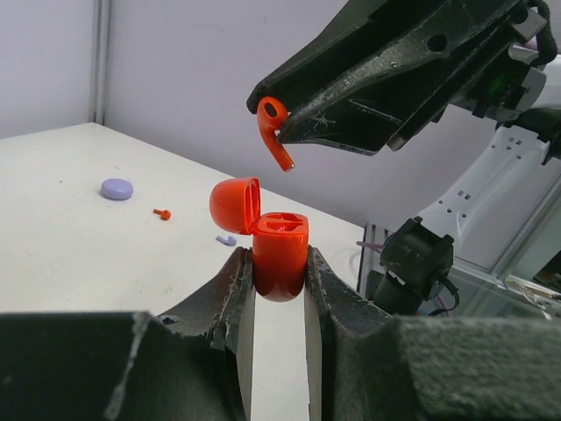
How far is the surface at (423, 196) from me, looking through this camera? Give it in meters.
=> 0.744m.
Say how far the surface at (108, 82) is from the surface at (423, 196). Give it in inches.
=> 31.2in.
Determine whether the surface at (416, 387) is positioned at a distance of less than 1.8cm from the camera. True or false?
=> False.
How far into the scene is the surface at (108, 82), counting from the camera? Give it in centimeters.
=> 83.5cm.
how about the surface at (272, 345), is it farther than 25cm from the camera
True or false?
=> True.
